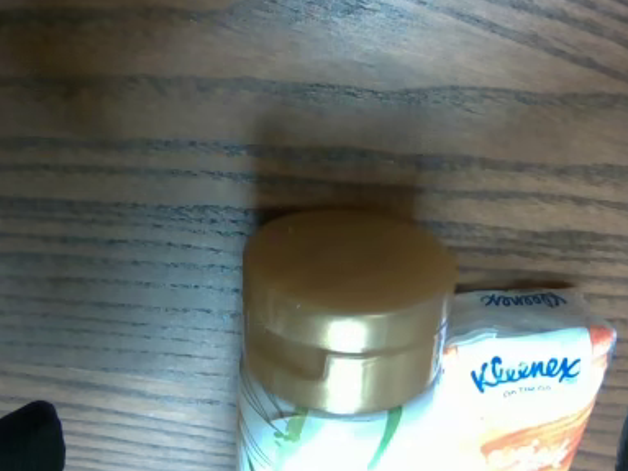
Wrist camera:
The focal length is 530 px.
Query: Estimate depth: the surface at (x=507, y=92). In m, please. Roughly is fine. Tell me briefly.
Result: Looking through the camera, the surface at (x=507, y=92) is about 0.13 metres away.
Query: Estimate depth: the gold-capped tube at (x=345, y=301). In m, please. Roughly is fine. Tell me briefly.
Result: Looking through the camera, the gold-capped tube at (x=345, y=301) is about 0.10 metres away.
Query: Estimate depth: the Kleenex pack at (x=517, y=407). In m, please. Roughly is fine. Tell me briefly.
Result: Looking through the camera, the Kleenex pack at (x=517, y=407) is about 0.14 metres away.
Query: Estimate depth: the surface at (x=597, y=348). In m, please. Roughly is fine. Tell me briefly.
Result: Looking through the camera, the surface at (x=597, y=348) is about 0.14 metres away.
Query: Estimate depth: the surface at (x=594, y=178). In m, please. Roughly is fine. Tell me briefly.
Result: Looking through the camera, the surface at (x=594, y=178) is about 0.14 metres away.
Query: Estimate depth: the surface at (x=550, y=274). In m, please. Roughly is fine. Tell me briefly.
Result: Looking through the camera, the surface at (x=550, y=274) is about 0.16 metres away.
